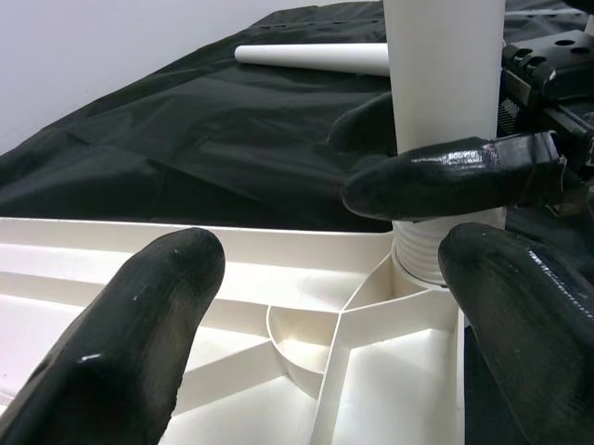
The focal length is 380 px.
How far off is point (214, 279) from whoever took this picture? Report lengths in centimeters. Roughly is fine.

9

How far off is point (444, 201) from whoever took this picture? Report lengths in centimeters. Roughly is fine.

12

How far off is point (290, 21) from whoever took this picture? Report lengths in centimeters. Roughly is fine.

83

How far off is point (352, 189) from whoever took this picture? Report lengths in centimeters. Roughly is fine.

13

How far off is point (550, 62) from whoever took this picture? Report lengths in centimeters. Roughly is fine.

12

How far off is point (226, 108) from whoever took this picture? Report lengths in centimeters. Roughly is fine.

48

